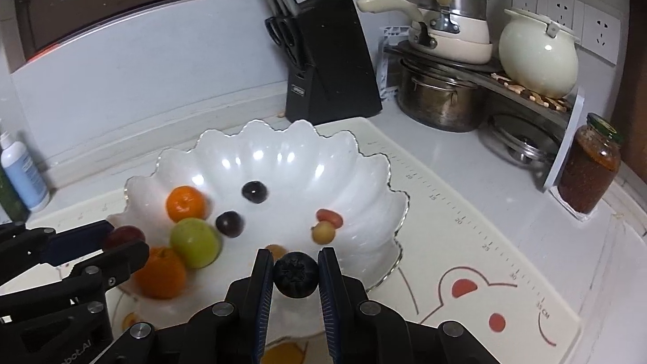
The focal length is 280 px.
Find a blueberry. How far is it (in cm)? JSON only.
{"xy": [295, 274], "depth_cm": 11.2}
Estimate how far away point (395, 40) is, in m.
0.492
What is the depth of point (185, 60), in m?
0.419
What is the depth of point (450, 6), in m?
0.345
